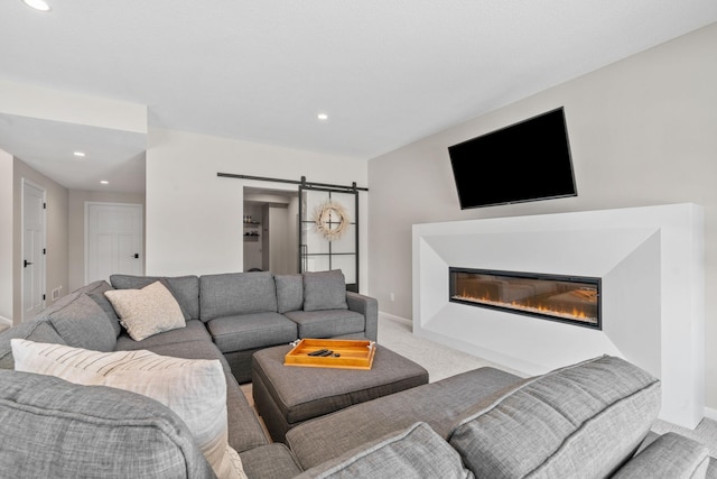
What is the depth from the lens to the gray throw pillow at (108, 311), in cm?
229.7
